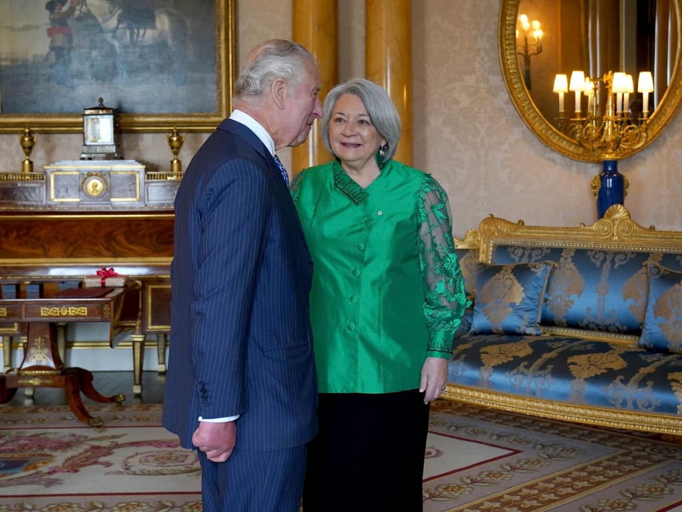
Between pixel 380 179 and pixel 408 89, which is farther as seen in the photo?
pixel 408 89

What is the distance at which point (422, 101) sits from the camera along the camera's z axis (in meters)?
6.13

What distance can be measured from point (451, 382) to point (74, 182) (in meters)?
2.88

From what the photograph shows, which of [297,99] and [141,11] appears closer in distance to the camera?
[297,99]

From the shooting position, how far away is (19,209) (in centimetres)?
570

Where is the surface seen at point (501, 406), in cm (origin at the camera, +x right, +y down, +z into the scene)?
(77, 73, 416)

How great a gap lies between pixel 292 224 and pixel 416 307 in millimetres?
615

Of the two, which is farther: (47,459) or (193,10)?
(193,10)

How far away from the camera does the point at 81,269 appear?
597 centimetres

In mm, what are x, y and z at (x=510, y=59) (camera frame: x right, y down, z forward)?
(1150, -1333, 5887)

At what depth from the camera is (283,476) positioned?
171 centimetres

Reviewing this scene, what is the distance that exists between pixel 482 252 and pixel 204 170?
12.5ft

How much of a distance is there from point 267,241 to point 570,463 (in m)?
2.73

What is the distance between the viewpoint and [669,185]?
5457 mm

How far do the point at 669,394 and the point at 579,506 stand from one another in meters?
0.70

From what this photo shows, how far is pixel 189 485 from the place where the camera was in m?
3.61

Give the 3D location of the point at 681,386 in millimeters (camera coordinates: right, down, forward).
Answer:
(1442, 554, 3668)

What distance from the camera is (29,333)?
4.70 m

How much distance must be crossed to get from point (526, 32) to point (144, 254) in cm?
304

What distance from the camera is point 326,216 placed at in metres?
2.20

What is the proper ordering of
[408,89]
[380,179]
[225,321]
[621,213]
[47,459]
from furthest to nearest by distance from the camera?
[408,89], [621,213], [47,459], [380,179], [225,321]

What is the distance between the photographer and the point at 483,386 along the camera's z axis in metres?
4.22

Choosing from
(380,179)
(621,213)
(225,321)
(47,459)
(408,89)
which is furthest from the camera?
(408,89)
